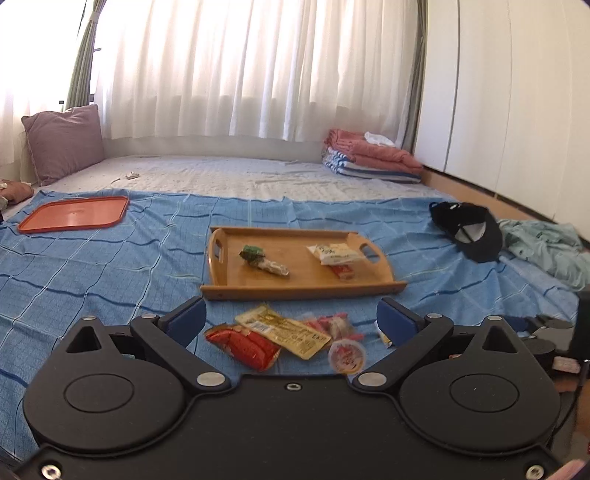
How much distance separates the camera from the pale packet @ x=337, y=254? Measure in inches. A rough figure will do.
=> That's 22 inches.
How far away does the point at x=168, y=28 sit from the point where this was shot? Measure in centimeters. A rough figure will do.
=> Around 127 centimeters.
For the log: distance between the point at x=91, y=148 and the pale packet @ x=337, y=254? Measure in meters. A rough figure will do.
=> About 1.62 meters.
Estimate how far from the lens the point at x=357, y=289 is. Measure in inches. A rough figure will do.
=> Roughly 19 inches from the viewpoint.
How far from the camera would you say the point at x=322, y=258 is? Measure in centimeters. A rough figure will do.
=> The depth is 53 centimeters.
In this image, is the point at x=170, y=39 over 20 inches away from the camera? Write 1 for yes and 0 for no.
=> 1
